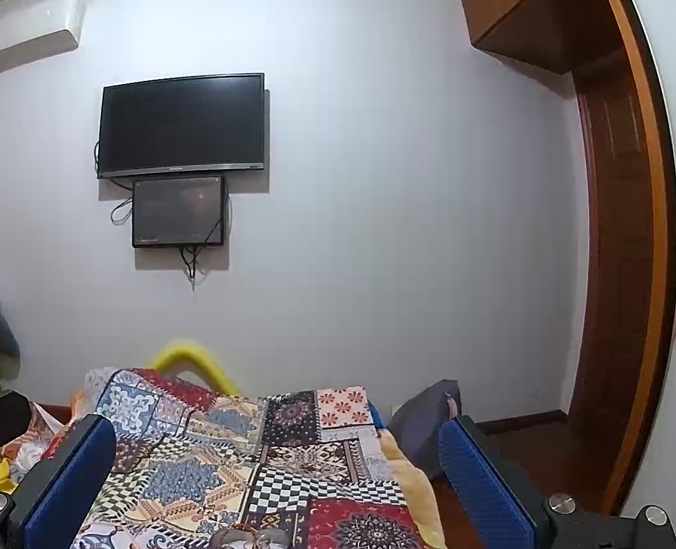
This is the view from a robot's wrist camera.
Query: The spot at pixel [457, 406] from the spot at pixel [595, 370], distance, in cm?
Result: Approx. 92.7 cm.
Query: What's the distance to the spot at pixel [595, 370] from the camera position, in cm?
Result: Approx. 174.2 cm.
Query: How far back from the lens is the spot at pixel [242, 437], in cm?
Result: Approx. 82.1 cm.
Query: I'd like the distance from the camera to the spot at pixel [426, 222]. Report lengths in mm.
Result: Approx. 1741 mm.
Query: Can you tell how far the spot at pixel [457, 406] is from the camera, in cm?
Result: Approx. 154.0 cm.
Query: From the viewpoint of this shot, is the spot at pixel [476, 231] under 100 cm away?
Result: Nope.
